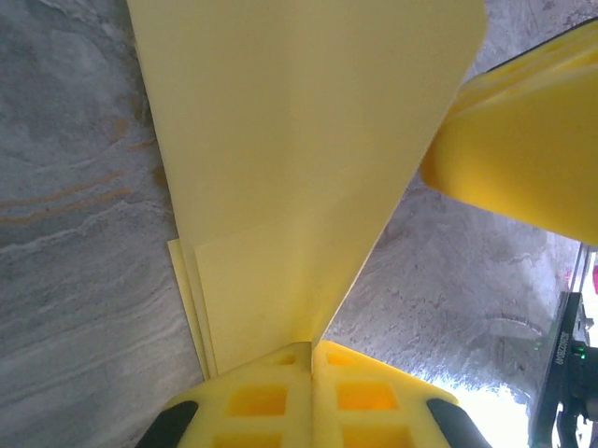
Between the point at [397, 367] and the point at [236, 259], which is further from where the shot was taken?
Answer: The point at [397, 367]
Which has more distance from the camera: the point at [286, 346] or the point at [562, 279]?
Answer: The point at [562, 279]
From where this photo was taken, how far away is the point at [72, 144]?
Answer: 66 mm
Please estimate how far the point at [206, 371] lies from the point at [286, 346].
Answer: 19 mm
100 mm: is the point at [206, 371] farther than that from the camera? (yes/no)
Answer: No
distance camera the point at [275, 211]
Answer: 93 mm
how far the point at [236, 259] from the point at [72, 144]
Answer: 41 mm
